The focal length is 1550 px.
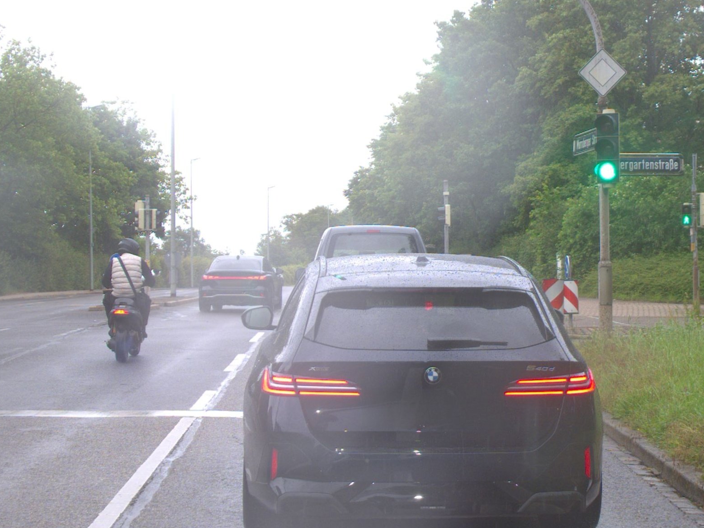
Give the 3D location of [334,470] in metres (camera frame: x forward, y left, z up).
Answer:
(7.20, 0.08, -0.95)

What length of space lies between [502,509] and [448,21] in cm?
6489

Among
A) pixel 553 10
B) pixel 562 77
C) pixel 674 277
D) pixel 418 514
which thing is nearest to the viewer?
pixel 418 514

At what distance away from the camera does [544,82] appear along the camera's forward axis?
59.8 metres

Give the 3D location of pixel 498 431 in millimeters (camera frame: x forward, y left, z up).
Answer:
(7171, -681, -773)

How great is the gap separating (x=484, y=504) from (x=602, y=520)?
552 millimetres

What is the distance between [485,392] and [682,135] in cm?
4986

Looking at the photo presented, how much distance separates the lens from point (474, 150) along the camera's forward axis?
63.0m

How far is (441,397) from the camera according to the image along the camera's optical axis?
23.6 ft

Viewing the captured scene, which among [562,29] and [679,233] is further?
[562,29]

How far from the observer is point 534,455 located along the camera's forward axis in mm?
7316

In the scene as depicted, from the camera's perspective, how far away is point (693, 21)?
5687 centimetres

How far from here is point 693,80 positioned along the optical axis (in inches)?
2181

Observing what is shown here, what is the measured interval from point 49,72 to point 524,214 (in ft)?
94.7

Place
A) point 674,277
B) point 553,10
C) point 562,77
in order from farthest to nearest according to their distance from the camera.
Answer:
point 553,10
point 562,77
point 674,277

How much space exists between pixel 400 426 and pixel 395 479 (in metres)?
0.25

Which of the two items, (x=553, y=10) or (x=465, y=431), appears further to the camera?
(x=553, y=10)

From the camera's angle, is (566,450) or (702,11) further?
(702,11)

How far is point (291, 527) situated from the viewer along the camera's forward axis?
7.17 metres

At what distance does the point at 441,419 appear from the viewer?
23.7 ft

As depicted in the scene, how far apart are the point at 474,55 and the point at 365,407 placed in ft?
192

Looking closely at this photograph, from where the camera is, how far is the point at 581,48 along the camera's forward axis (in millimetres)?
58137

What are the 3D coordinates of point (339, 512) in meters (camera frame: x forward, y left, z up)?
(7.09, 0.06, -1.13)
